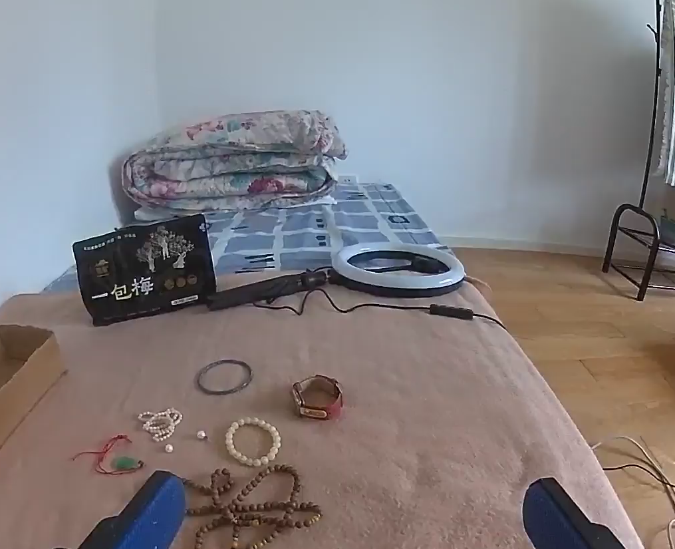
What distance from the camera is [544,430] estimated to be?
382 millimetres

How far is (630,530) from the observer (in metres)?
0.253

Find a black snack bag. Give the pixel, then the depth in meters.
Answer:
(145, 279), 0.628 meters

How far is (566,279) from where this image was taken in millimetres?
1648

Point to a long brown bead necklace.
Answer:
[251, 515]

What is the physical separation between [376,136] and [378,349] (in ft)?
4.542

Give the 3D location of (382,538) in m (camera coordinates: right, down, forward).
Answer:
(0.036, 0.207, 0.274)

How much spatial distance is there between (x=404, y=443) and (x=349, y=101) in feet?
5.157

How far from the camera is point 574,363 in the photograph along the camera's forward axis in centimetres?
105.1

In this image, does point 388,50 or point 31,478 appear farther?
point 388,50

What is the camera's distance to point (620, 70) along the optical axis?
1.548 meters

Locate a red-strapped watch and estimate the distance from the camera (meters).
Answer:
[318,398], 0.439 meters

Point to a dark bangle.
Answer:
(225, 378)

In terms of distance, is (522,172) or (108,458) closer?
(108,458)

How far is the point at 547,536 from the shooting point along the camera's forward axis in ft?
0.250

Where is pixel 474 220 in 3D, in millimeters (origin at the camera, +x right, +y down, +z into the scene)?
(649, -275, 1884)

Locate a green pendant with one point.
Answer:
(114, 458)

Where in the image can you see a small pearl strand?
[160, 422]

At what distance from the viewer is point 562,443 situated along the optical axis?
0.365 m

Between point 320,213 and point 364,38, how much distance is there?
0.893 metres

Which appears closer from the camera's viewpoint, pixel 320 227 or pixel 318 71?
pixel 320 227

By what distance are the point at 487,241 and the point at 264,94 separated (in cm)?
123.8

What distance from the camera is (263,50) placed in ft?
5.054
